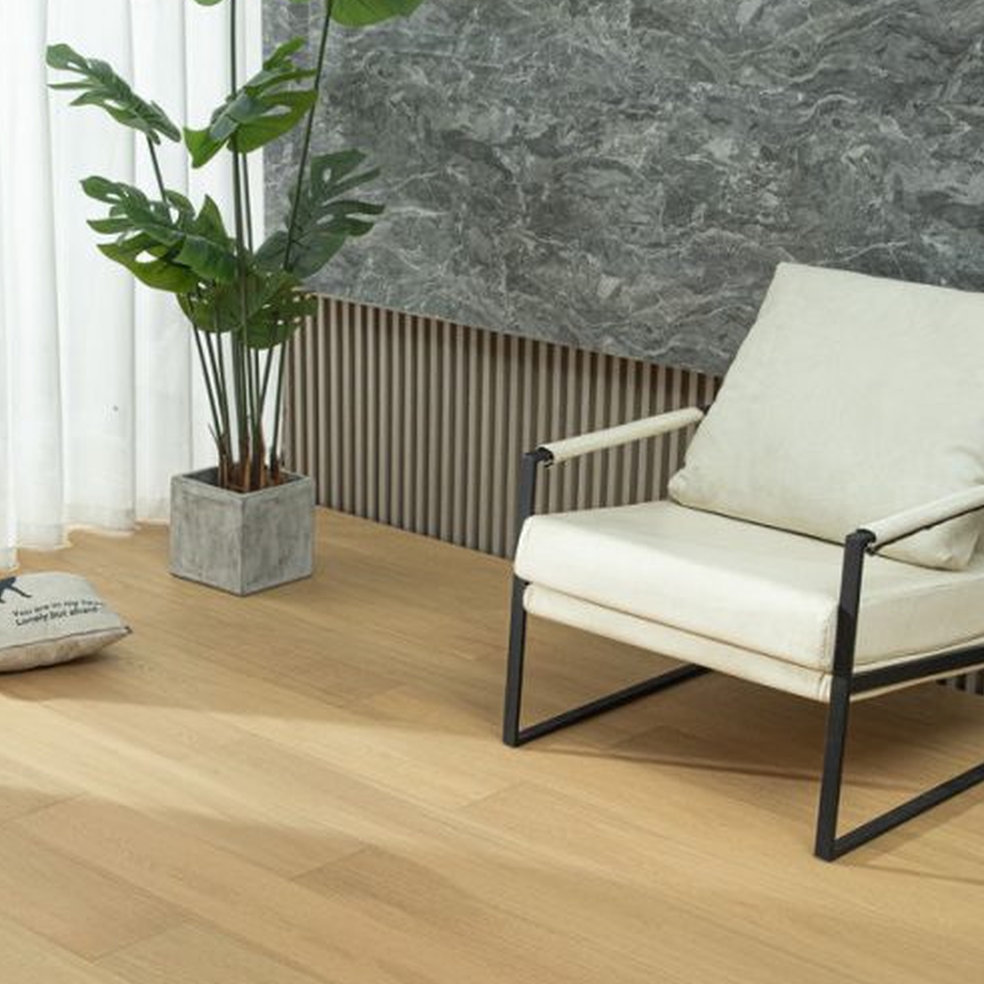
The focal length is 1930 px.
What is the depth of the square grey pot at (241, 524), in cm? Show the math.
Edge pixels: (169, 532), (314, 532)
True size ≈ 32.6 cm
Size in pixels = 314 − 169 = 145 px
Depth = focal length × true size ÷ size in pixels = 1930 × 32.6 ÷ 145 = 433.9 cm
